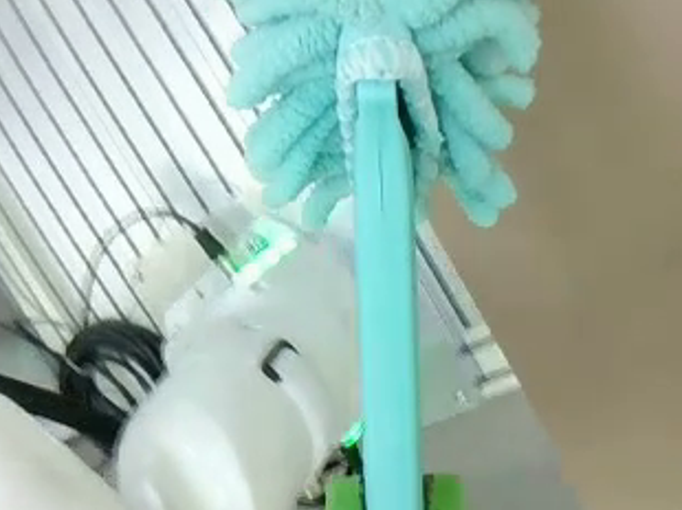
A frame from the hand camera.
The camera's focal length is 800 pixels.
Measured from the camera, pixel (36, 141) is 26.9 in away.
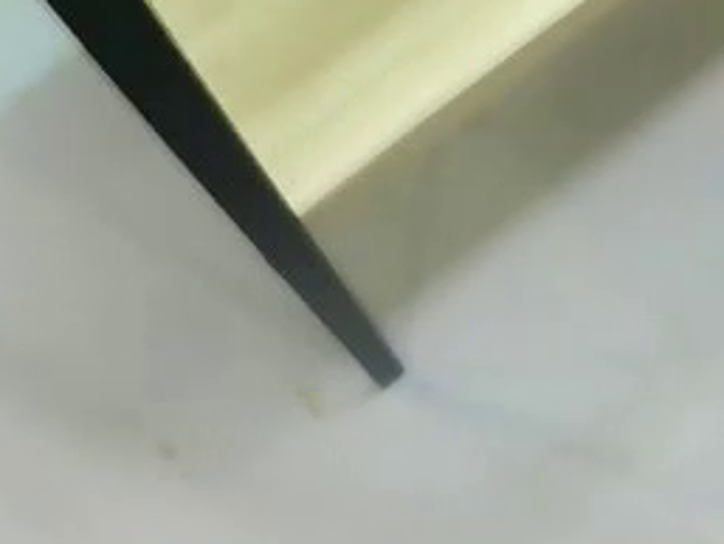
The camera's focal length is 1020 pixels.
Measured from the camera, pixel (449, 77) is 9.1 in away.
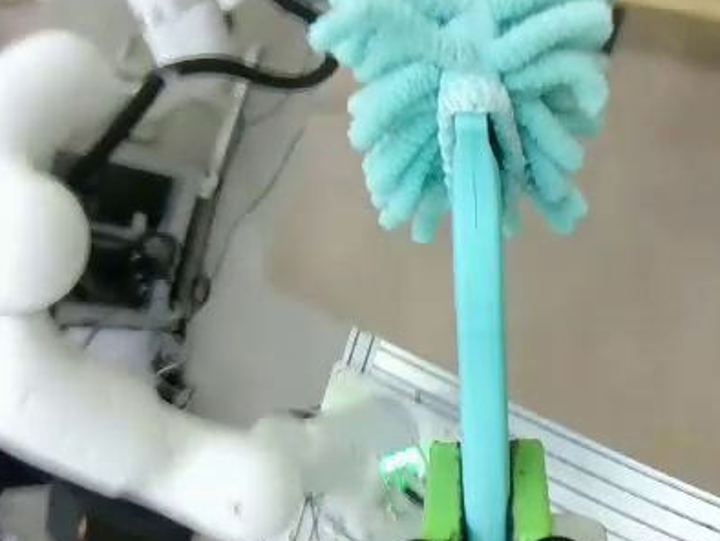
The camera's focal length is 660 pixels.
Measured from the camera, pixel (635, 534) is 28.6 in away.
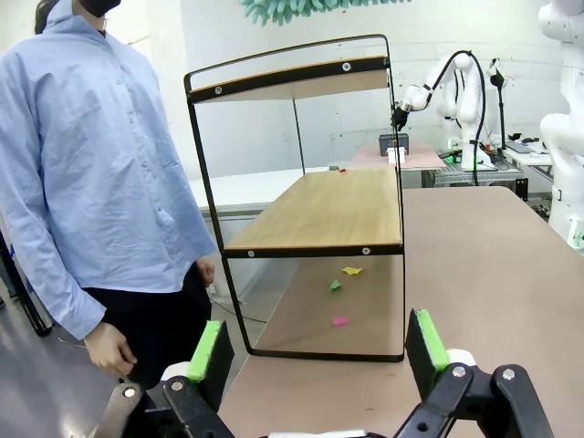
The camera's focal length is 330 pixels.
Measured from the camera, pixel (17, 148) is 15.9 in away.
